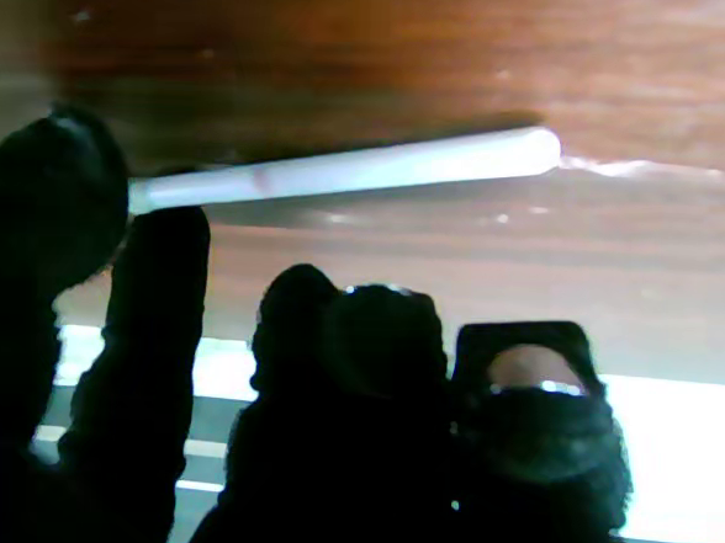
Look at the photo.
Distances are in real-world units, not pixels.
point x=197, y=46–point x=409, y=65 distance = 27 millimeters.
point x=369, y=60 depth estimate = 89 millimeters.
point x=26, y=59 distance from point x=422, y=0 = 53 millimeters.
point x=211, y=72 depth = 91 millimeters.
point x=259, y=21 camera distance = 80 millimeters.
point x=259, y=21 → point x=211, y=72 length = 14 millimeters.
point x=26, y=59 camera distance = 87 millimeters.
